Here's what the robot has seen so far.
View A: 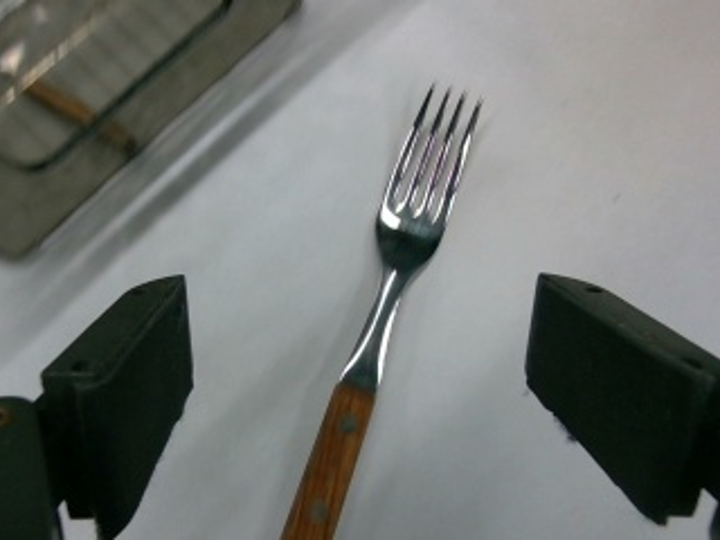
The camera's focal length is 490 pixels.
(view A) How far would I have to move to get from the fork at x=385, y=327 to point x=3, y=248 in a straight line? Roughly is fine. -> Roughly 128 mm.
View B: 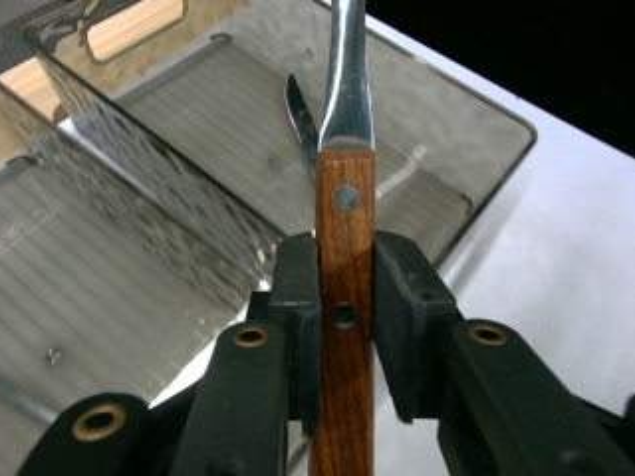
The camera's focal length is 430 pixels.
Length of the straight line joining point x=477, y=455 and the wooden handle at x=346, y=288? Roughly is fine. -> Roughly 39 mm.
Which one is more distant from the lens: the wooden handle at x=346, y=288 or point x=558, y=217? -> Point x=558, y=217.
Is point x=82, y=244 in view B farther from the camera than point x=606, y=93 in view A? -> Yes.
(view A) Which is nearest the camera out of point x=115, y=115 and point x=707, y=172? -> Point x=115, y=115.
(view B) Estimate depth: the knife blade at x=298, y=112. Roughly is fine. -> Roughly 322 mm.
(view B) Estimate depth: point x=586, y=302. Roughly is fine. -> Roughly 281 mm.
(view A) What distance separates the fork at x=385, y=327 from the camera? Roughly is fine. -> Roughly 168 mm.
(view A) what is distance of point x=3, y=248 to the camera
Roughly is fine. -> Roughly 147 mm.
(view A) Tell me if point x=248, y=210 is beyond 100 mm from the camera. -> Yes.
